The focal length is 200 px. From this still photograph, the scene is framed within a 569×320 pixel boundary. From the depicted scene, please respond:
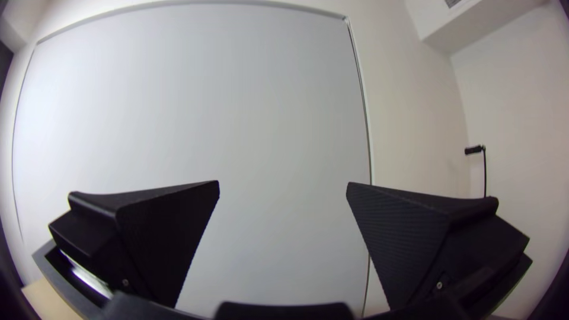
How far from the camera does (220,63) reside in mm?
608

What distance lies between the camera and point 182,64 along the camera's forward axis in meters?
0.57

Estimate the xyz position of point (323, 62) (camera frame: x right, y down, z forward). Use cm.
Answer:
(14.6, -26.7, 70.5)

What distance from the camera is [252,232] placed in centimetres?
56.3

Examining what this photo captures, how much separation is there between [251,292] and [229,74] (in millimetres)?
729

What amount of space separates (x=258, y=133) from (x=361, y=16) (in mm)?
740

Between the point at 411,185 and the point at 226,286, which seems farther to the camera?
the point at 411,185

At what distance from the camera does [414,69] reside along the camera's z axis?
0.84 metres

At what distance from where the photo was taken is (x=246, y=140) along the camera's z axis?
23.35 inches

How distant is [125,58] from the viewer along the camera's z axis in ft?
1.73

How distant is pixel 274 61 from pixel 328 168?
0.40m

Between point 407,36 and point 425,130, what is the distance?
1.730ft

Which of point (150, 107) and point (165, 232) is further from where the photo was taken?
point (150, 107)

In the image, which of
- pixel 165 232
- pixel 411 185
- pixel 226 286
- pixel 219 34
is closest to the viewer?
pixel 165 232

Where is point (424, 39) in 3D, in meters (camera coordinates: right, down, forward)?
(0.847, -0.578, 0.909)

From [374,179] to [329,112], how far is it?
29.5cm

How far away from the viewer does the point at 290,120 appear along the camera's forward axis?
2.089ft

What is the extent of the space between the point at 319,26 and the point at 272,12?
0.20 metres

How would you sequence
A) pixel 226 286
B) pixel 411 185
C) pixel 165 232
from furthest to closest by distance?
pixel 411 185, pixel 226 286, pixel 165 232

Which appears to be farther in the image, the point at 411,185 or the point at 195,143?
the point at 411,185

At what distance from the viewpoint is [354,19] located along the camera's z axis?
77.8cm

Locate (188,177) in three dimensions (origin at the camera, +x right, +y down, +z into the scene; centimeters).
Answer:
(-27.3, 12.2, 53.6)

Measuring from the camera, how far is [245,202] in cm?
57.0
